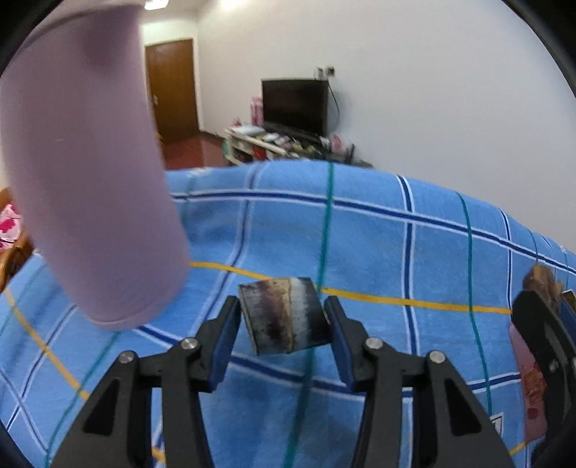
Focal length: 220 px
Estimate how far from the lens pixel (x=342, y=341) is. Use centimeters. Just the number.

8.1

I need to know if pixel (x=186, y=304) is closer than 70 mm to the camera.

no

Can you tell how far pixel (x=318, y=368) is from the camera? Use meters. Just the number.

0.122

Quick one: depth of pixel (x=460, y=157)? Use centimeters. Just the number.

82.0

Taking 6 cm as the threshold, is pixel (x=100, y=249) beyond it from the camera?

yes

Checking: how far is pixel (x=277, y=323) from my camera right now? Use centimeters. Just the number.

8.8

